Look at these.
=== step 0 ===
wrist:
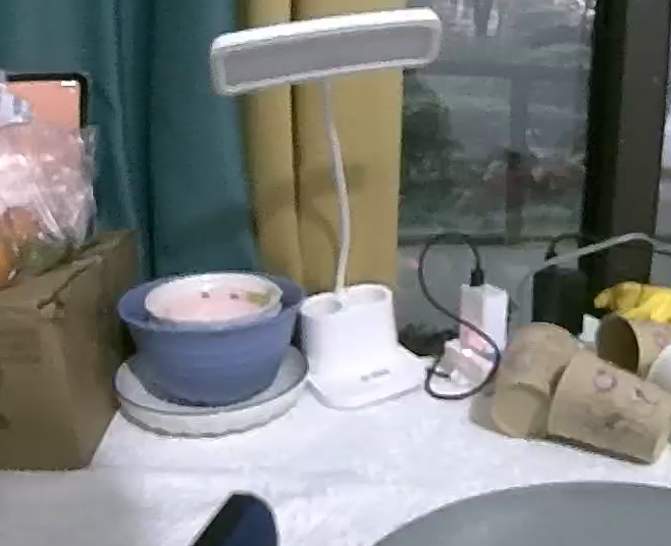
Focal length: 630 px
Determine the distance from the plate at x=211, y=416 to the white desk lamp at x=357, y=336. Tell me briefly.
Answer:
I get 160 millimeters.
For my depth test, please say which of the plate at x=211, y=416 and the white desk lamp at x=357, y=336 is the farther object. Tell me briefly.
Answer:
Probably the white desk lamp.
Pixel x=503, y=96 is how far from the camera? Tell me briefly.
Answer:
Looks like 700 millimeters.
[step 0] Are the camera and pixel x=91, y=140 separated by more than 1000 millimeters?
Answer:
no
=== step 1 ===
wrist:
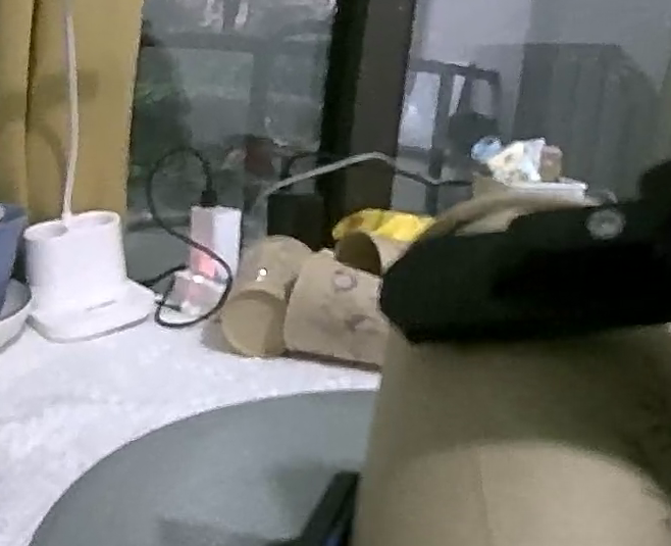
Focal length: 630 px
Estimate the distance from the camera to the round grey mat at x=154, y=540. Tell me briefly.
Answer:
The depth is 237 millimeters.
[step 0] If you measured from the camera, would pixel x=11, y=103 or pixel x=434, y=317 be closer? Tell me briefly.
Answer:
Pixel x=11, y=103 is closer.
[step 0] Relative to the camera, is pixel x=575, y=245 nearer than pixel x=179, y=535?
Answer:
no
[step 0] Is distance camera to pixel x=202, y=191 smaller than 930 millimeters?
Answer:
yes
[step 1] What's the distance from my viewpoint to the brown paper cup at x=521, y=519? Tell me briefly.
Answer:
It's roughly 79 millimeters from the lens.
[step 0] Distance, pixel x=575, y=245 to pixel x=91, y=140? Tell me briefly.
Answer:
My estimate is 574 millimeters.
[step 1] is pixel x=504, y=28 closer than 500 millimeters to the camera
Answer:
no
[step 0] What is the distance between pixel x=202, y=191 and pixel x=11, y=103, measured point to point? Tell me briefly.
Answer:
206 millimeters
